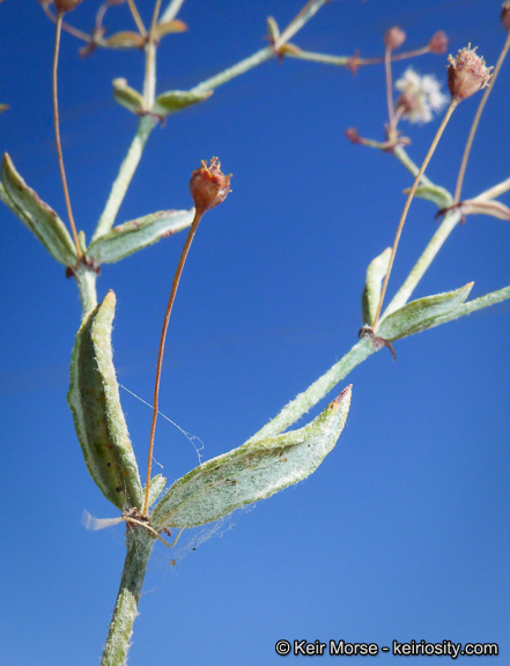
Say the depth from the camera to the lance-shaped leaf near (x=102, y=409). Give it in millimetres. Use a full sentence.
The distance between the lens and the lance-shaped leaf near (x=102, y=409) is 52 mm.
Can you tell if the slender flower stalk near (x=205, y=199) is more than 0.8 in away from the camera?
Yes
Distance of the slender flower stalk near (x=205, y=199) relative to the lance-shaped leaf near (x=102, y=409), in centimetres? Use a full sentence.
Measured point to point, the lance-shaped leaf near (x=102, y=409) and the slender flower stalk near (x=205, y=199) are 1.5 cm apart.
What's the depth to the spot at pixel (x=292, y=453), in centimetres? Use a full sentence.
Relative to the camera, the spot at pixel (x=292, y=453) sits at a depth of 4.9 cm.
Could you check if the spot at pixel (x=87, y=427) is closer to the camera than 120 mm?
Yes
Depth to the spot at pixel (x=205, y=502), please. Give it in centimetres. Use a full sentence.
The spot at pixel (x=205, y=502) has a depth from the camera of 5.0 cm.
